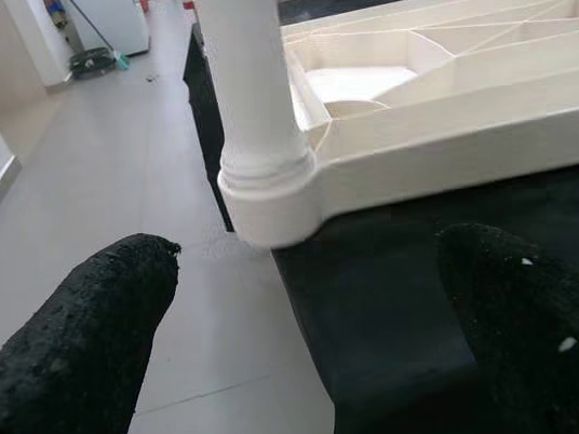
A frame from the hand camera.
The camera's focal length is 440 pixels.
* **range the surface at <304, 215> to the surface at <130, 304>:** 156 mm
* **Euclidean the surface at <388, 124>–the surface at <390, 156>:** 17 mm
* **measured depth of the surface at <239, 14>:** 178 mm
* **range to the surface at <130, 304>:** 77 mm
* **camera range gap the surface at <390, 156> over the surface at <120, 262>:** 153 mm
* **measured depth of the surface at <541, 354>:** 67 mm
